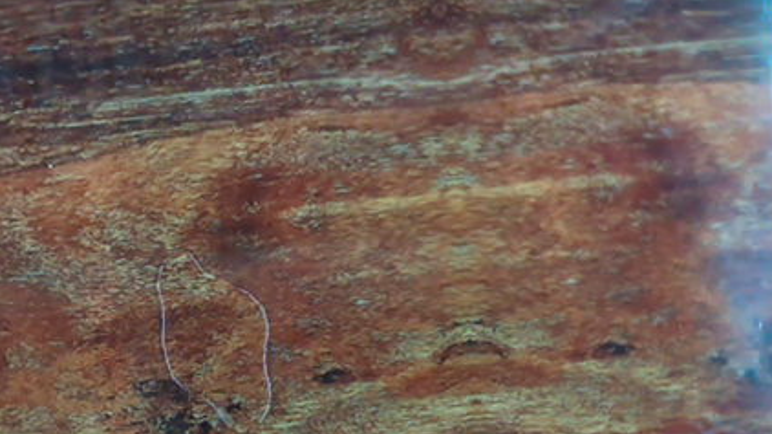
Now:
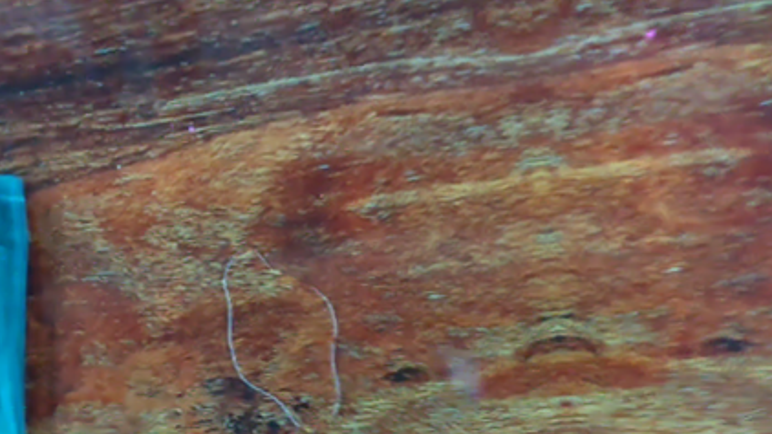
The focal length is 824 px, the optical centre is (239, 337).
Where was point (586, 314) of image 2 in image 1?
[495, 320]
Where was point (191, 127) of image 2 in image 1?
[126, 130]
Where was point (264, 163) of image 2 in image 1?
[200, 170]
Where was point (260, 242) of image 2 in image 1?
[195, 247]
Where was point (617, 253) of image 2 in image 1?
[521, 265]
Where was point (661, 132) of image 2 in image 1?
[560, 158]
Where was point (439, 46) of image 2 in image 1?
[367, 68]
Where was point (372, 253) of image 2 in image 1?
[303, 260]
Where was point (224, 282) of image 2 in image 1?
[158, 285]
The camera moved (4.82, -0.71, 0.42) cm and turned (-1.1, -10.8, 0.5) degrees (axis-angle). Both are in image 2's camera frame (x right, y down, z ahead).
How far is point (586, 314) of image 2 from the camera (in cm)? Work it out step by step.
Match in image 1: (495, 320)
Lens distortion: small
Corrected for the turn = (495, 320) rotated by (1.1, 10.8, -0.5) degrees = (678, 299)
Parallax in x = 678 - 586 = 92 px
Pixels from centre = 678 - 239 = 439 px
Depth = (focal length × move right - pixels from centre × move ahead) / parallax = (824 × 4.82 - 439 × 0.42) / 92 = (3971.68 - 184.38) / 92 = 3787.3 / 92 = 41.2 cm
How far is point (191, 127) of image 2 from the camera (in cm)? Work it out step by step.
Match in image 1: (126, 130)
Lens distortion: small
Corrected for the turn = (126, 130) rotated by (1.1, 10.8, -0.5) degrees = (280, 115)
Parallax in x = 280 - 191 = 89 px
Pixels from centre = 280 - 239 = 41 px
Depth = (focal length × move right - pixels from centre × move ahead) / parallax = (824 × 4.82 - 41 × 0.42) / 89 = (3971.68 - 17.22) / 89 = 3954.46 / 89 = 44.4 cm
